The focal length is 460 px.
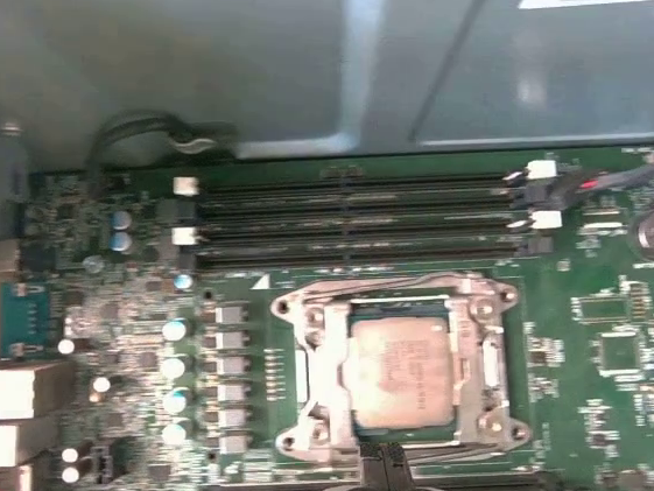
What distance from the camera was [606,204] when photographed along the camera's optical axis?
19.9cm

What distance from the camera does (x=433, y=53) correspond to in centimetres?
12.3

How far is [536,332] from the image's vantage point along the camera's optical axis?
19.3 cm

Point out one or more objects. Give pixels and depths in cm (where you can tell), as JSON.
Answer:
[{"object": "silvery cpu cover", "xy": [325, 364], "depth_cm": 18.6}, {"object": "thin wire lever", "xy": [393, 280]}]

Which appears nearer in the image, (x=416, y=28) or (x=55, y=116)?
(x=416, y=28)

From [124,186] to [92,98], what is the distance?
0.064 m

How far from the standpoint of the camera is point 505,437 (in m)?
0.183

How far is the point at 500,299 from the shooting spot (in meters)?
0.194

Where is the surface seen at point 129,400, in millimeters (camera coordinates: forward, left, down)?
(191, 83, 65)

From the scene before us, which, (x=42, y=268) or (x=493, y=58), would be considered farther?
(x=42, y=268)

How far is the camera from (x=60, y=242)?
199 millimetres

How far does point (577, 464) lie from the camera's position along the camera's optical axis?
7.34 inches

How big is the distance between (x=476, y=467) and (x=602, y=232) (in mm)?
112

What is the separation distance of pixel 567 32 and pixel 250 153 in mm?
129

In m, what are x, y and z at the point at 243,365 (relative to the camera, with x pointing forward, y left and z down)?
(0.186, 0.034, 0.049)

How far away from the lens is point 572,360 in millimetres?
191

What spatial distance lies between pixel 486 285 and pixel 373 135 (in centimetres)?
7.7

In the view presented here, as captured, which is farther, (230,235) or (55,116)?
(230,235)
